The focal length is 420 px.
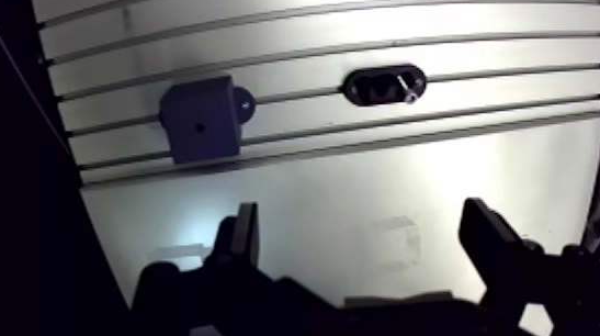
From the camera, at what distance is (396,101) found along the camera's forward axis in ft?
1.647

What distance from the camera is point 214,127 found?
1.446ft

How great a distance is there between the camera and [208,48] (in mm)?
472

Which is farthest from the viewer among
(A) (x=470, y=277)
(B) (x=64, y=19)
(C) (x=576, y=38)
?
(A) (x=470, y=277)

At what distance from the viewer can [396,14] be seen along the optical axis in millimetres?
471

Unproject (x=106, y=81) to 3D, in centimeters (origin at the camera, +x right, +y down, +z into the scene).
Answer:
(-23.8, -10.6, 47.5)

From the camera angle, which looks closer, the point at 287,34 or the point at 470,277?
the point at 287,34

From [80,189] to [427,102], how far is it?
0.479 meters

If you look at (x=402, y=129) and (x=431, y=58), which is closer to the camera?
(x=431, y=58)

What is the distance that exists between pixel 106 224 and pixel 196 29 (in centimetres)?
29.7

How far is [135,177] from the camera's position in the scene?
0.532 metres

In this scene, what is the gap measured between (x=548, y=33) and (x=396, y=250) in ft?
1.273

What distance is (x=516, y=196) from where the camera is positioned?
57.9 centimetres

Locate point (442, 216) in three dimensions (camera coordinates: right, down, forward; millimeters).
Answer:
(206, 71, 583)

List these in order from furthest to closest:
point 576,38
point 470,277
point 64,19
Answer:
point 470,277 → point 576,38 → point 64,19

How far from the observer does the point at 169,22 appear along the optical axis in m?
0.454

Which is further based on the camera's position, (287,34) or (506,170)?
(506,170)

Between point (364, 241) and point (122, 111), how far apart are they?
373 mm

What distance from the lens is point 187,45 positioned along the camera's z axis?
0.467 m

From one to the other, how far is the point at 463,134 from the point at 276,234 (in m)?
0.288

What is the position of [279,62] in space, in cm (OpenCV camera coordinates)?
(-2.4, -12.5, 48.6)

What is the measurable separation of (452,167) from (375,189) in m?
0.112

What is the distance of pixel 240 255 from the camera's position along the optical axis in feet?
0.419
